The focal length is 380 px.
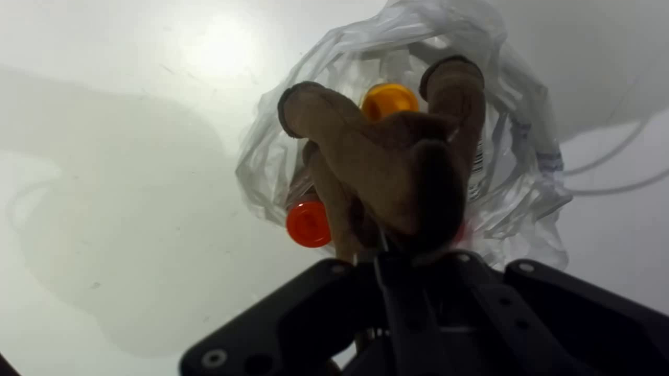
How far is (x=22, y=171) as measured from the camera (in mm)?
409

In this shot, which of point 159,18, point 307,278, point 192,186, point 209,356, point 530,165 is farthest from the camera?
point 192,186

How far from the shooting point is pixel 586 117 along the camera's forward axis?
1.312ft

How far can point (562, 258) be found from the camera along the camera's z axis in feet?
1.311

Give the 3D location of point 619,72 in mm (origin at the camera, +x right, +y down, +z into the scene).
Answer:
(281, -118, 381)

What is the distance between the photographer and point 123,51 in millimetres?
364

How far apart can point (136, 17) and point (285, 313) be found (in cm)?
36.0

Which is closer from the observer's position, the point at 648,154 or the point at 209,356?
the point at 209,356

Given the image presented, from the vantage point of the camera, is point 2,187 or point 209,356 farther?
point 2,187

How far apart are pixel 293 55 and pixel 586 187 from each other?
35.4 cm

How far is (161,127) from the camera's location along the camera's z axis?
395 mm

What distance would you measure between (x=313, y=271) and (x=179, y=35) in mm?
327

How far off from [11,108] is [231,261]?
10.67 inches

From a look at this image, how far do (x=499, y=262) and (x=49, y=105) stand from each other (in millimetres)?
484

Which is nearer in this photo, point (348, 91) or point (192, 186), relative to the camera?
point (348, 91)

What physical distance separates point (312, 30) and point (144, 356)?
1.550 feet

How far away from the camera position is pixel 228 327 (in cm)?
9.4

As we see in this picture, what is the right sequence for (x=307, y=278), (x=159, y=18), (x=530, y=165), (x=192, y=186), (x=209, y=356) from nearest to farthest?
(x=209, y=356) < (x=307, y=278) < (x=159, y=18) < (x=530, y=165) < (x=192, y=186)

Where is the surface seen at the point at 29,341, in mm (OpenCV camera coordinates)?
(-401, 197, 501)

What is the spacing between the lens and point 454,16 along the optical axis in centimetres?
30.1

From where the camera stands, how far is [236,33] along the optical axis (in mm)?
359

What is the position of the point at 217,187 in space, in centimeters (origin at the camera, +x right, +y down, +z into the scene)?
(-13.2, -0.4, 42.4)

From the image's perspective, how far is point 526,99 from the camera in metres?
0.362
